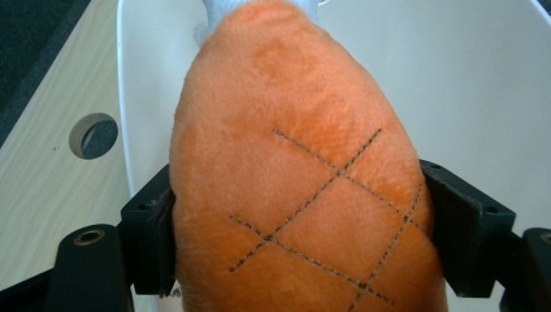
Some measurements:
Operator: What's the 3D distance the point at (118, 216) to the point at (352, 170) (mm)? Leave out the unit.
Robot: 250
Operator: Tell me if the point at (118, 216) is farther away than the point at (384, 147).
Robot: yes
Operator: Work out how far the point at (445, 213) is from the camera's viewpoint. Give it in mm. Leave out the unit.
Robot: 75
